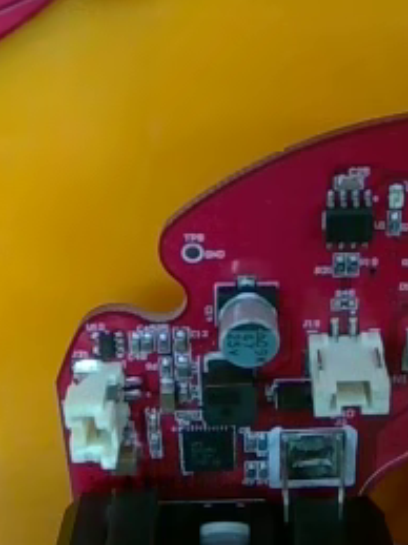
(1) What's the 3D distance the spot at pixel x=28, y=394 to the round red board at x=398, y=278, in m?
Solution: 0.051m
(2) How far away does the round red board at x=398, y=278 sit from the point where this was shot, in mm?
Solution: 95mm
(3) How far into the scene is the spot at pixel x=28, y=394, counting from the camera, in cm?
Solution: 11.4cm
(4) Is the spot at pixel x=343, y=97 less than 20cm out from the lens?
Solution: Yes
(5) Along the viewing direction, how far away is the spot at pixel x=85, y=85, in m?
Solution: 0.096m
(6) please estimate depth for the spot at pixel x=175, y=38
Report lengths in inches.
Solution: 3.7in
